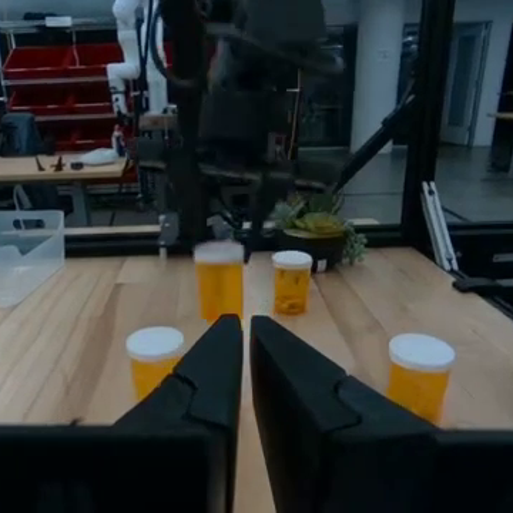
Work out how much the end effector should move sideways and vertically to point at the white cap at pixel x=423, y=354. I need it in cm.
right by 14.6 cm; down by 12.5 cm
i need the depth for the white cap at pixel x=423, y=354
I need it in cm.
33.8 cm
